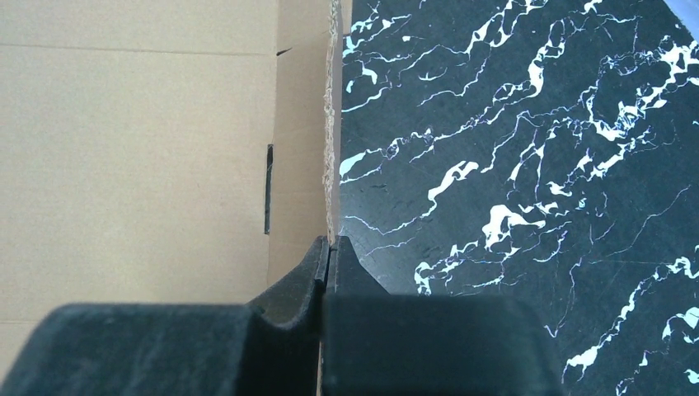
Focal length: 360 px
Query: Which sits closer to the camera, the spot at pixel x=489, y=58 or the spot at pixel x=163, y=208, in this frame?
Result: The nearer one is the spot at pixel x=163, y=208.
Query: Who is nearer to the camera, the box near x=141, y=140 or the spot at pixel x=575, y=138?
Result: The box near x=141, y=140 is in front.
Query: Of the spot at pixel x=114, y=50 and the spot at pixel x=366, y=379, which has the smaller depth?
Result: The spot at pixel x=366, y=379, by the look of it.
